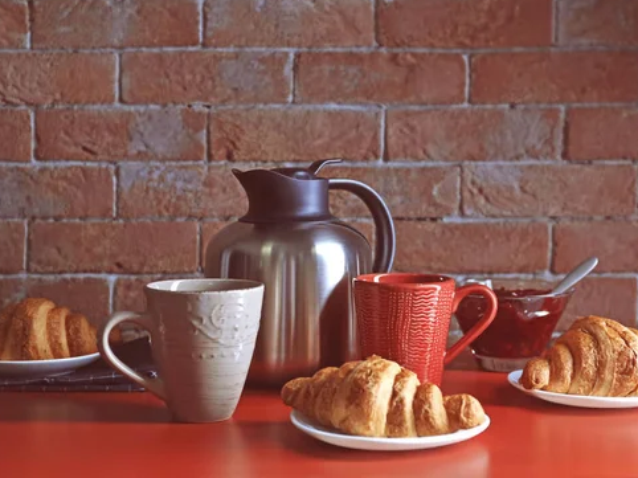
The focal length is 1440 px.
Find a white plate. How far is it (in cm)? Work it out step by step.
Position in the image: (383, 440)
Endpoints: (293, 424), (478, 434)
Span in the image = √((478 - 293)² + (434 - 424)²) = 185 px
Actual span ≈ 13.9 cm
Depth = focal length · actual span / span in the image = 1440 · 13.9 / 185 = 108.2 cm
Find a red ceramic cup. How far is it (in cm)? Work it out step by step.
Position in the image: (414, 319)
Endpoints: (356, 313), (489, 325)
Span in the image = √((489 - 356)² + (325 - 313)²) = 134 px
Actual span ≈ 11.3 cm
Depth = focal length · actual span / span in the image = 1440 · 11.3 / 134 = 121.4 cm
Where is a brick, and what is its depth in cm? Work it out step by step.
Position in the image: (473, 134)
Endpoints: (385, 135), (561, 134)
Span in the image = √((561 - 385)² + (135 - 134)²) = 176 px
Actual span ≈ 19.3 cm
Depth = focal length · actual span / span in the image = 1440 · 19.3 / 176 = 157.9 cm
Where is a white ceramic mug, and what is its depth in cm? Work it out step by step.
Position in the image: (196, 343)
Endpoints: (172, 417), (220, 280)
Span in the image = √((220 - 172)² + (417 - 280)²) = 145 px
Actual span ≈ 11.7 cm
Depth = focal length · actual span / span in the image = 1440 · 11.7 / 145 = 116.2 cm
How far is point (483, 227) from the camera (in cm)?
158.0
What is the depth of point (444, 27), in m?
1.565
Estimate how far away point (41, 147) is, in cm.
156.4
